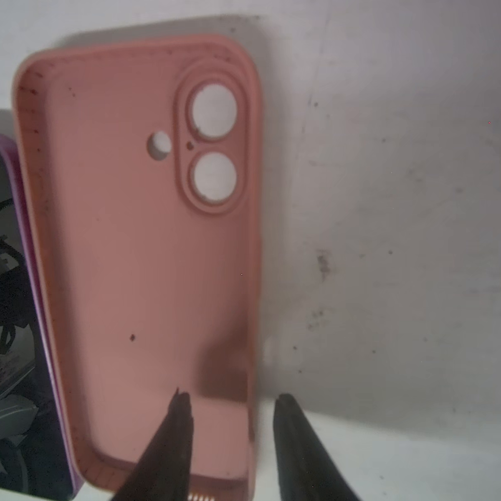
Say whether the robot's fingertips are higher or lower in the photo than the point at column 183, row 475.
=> Higher.
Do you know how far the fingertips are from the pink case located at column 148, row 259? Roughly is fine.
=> 5 cm.
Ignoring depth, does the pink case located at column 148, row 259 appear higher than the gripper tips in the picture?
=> Yes.
